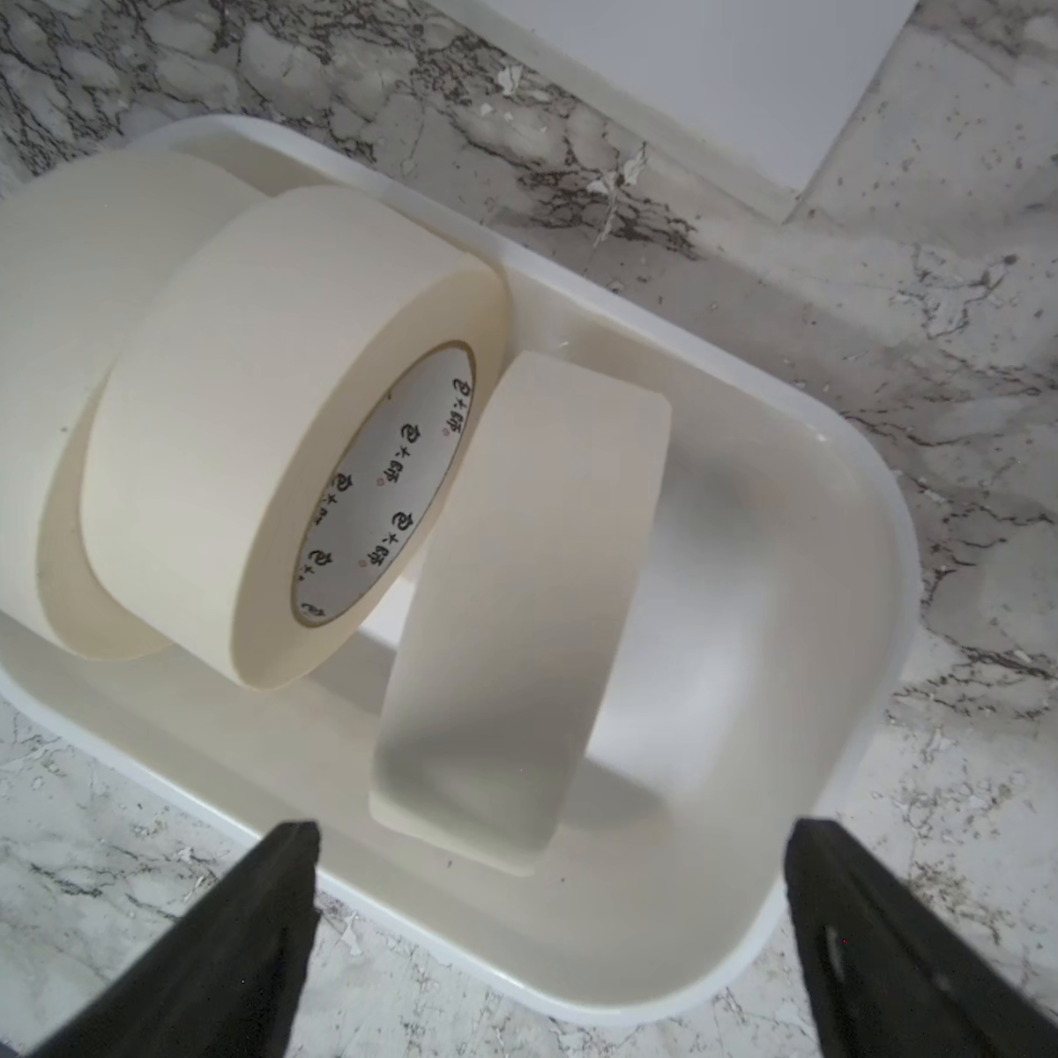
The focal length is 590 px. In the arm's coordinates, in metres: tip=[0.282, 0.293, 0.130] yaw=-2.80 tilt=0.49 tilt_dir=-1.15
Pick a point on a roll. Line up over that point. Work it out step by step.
Roll: pixel (309, 368)
Where the gripper would land: (568, 830)
Error right in the image ≈ -0.047 m
Error up in the image ≈ 0.076 m
Image right, in the arm's axes = (cos(yaw), sin(yaw)) = (cos(-2.80), sin(-2.80)) = (-0.942, -0.335)
Image up, in the arm's axes = (-sin(yaw), cos(yaw)) = (0.335, -0.942)
Move = error right * image right + error up * image up = -0.047 * (-0.942, -0.335) + 0.076 * (0.335, -0.942) = (0.070, -0.056) m
New position = tip + move = (0.282, 0.293) + (0.070, -0.056) = (0.352, 0.237) m
Distance to move = sqrt(0.070^2 + (-0.056)^2) = 0.090 m
Lined up before the move (within 0.02 m)? 0.090 >= 0.02, so no
